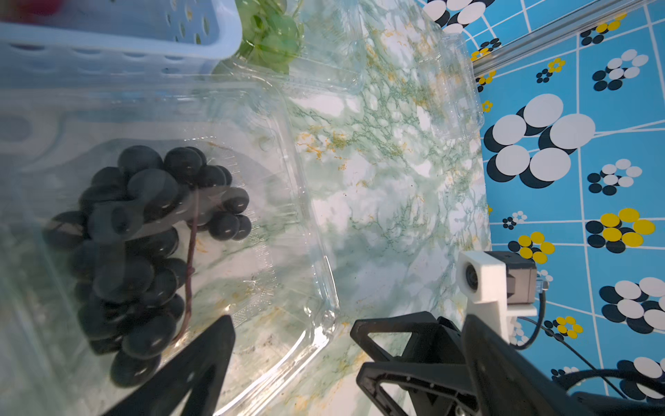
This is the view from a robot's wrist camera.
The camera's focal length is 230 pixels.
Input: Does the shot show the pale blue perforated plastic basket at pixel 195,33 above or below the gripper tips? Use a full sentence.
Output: In the shot, the pale blue perforated plastic basket at pixel 195,33 is above the gripper tips.
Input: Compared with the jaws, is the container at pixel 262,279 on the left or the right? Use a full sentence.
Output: The side of the gripper that the container at pixel 262,279 is on is the left.
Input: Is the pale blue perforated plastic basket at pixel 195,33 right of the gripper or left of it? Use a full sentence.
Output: In the photo, the pale blue perforated plastic basket at pixel 195,33 is found to the left of the gripper.
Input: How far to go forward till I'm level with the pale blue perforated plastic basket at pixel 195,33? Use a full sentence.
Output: Looking down the gripper's axis, the fingertips are behind the pale blue perforated plastic basket at pixel 195,33 by 95 millimetres.
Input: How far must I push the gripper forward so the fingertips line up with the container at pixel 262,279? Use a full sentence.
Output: Measured along the approach axis, the fingertips are short of the container at pixel 262,279 by 84 millimetres.
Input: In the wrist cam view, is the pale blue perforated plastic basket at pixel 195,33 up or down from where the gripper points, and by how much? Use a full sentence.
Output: For the arm to point straight at the pale blue perforated plastic basket at pixel 195,33, its up/down shift in the gripper's own frame is 105 millimetres up.
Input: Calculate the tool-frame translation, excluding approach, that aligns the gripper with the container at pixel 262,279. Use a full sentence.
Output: Aligning the claw with the container at pixel 262,279 in the tool frame takes 70 millimetres left and 61 millimetres down.
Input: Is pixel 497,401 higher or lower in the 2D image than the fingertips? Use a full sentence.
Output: In the 2D image, pixel 497,401 appears lower than the fingertips.
